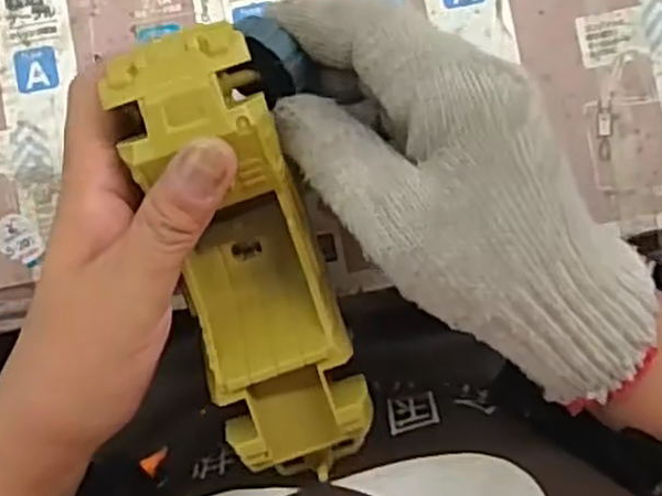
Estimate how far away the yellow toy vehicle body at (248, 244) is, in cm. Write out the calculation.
Edge pixels: (163, 36), (320, 481)
Real span ≈ 17.5 cm
Apparent span = √((320 − 163)² + (481 − 36)²) = 472 px
Focal length ≈ 800 px
Distance = focal length × real span ÷ apparent span = 800 × 17.5 ÷ 472 = 29.7 cm
